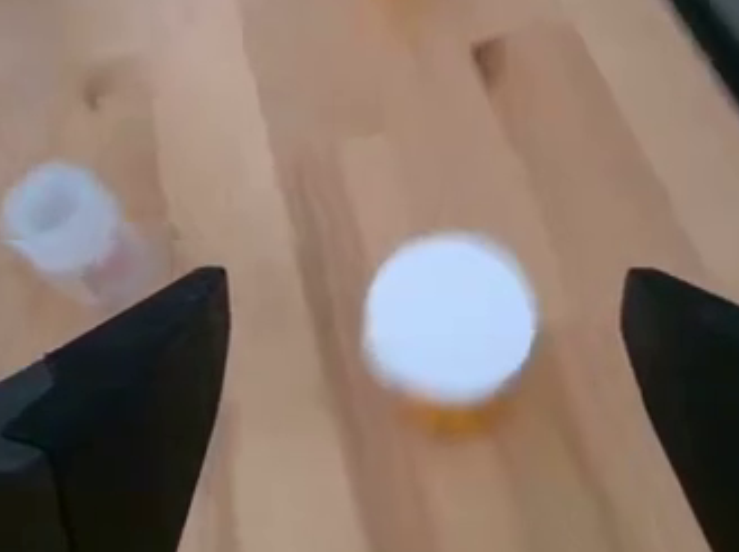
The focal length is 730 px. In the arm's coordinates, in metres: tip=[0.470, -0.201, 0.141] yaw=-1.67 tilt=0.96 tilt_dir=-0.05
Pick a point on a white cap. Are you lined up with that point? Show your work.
White cap: at (452, 337)
Spot straight below the gripper: (421, 504)
Gap right in the picture ≈ 0.008 m
Gap up in the picture ≈ 0.026 m
Picture right, in the arm's axes = (cos(yaw), sin(yaw)) = (cos(-1.67), sin(-1.67)) = (-0.099, -0.995)
Picture up, in the arm's axes = (-sin(yaw), cos(yaw)) = (0.995, -0.099)
Move = gap right × picture right + gap up × picture up = 0.008 × (-0.099, -0.995) + 0.026 × (0.995, -0.099) = (0.025, -0.011) m
Goal = tip + move = (0.470, -0.201) + (0.025, -0.011) = (0.495, -0.212) m
Length of the move = √(0.025² + (-0.011)²) = 0.027 m
Lined up (within 0.02 m)? 0.027 ≥ 0.02, so no
